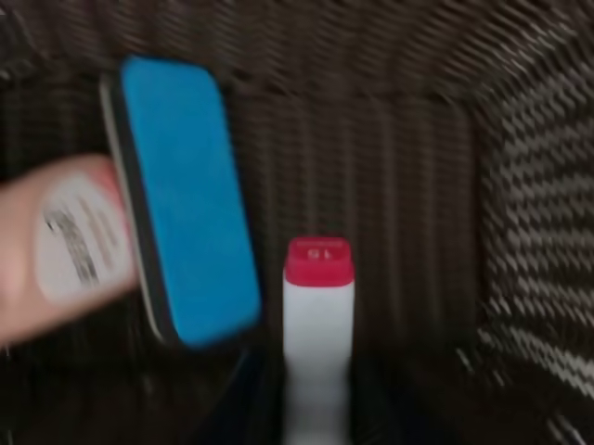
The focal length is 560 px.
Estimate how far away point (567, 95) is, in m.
0.250
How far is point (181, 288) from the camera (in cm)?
23.3
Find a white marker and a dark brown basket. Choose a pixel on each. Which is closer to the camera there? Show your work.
White marker: at (318, 298), depth ≈ 10.3 cm
Dark brown basket: at (419, 130), depth ≈ 29.7 cm
Compare the depths: 10.3 < 29.7
Closer: white marker
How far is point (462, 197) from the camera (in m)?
0.303
